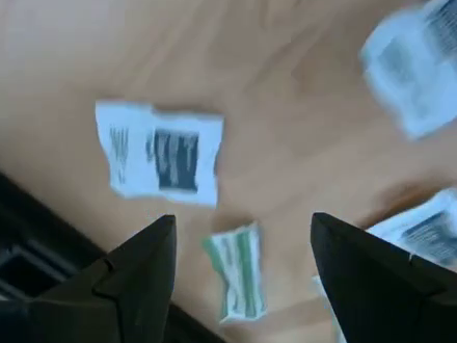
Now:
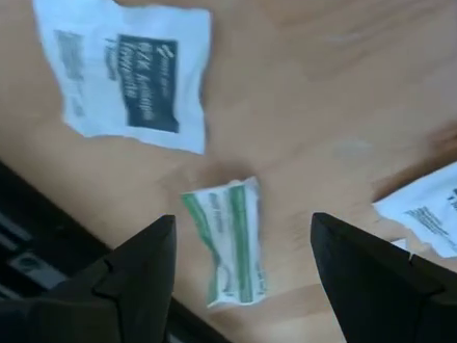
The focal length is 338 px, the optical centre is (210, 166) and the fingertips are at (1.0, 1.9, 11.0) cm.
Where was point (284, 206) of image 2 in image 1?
[279, 244]
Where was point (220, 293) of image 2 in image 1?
[230, 311]
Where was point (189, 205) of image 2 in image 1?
[206, 246]
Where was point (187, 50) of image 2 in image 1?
[205, 139]
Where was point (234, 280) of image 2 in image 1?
[241, 300]
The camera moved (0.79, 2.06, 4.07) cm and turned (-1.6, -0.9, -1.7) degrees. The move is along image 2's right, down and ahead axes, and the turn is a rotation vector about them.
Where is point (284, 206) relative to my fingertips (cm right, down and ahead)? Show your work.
In image 1: (279, 244)
Lens distortion: small
With the camera's turn undone = (279, 244) rotated by (1.6, 0.9, 1.7) degrees = (282, 236)
Disparity in y = 236 - 206 = 30 px
Pixels from centre = 236 - 166 = 70 px
Depth = (focal length * move down - pixels from centre * move ahead) / disparity = (338 * 2.06 - 70 * 4.07) / 30 = (696.28 - 284.9) / 30 = 411.38 / 30 = 13.7 cm
Right of the camera = (x - centre x) * depth / focal length = (284 - 210) * 13.7 / 338 = 3.0 cm
Down from the camera = (y - centre y) * depth / focal length = (206 - 166) * 13.7 / 338 = 1.6 cm
From the fingertips = (right, down, depth) - fingertips = (3.0, 1.6, 13.7) - (1.0, 1.9, 11.0) = (2.0, -0.3, 2.7) cm
Between the fingers? no
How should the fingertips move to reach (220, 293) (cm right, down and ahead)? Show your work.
In image 1: (230, 311)
Lens distortion: small
With the camera's turn undone = (230, 311) rotated by (1.6, 0.9, 1.7) degrees = (231, 301)
Disparity in x = 231 - 220 = 11 px
Pixels from centre = 231 - 210 = 21 px
Depth = (focal length * move right - pixels from centre * move ahead) / disparity = (338 * 0.79 - 21 * 4.07) / 11 = (267.02 - 85.47) / 11 = 181.55 / 11 = 16.5 cm
Right of the camera = (x - centre x) * depth / focal length = (220 - 210) * 16.5 / 338 = 0.5 cm
Down from the camera = (y - centre y) * depth / focal length = (293 - 166) * 16.5 / 338 = 6.2 cm
From the fingertips = (right, down, depth) - fingertips = (0.5, 6.2, 16.5) - (1.0, 1.9, 11.0) = (-0.5, 4.3, 5.5) cm
Between the fingers? no
